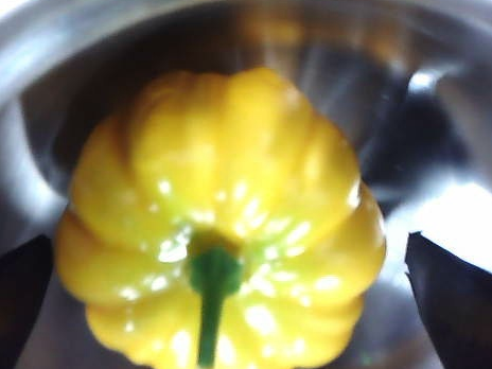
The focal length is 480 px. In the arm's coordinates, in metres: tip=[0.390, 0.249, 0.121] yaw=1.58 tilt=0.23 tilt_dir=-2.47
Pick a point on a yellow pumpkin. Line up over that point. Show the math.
Yellow pumpkin: at (220, 190)
Going straight down, the gripper lands at: (231, 250)
Error right in the image ≈ 0.001 m
Error up in the image ≈ 0.024 m
Image right, in the arm's axes = (cos(yaw), sin(yaw)) = (cos(1.58), sin(1.58)) = (-0.009, 1.000)
Image up, in the arm's axes = (-sin(yaw), cos(yaw)) = (-1.000, -0.009)
Move = error right × image right + error up × image up = 0.001 × (-0.009, 1.000) + 0.024 × (-1.000, -0.009) = (-0.024, 0.001) m
Target = tip + move = (0.390, 0.249) + (-0.024, 0.001) = (0.366, 0.250) m
Length of the move = √((-0.024)² + 0.001²) = 0.024 m
Lined up already (within 0.02 m)? 0.024 ≥ 0.02, so no
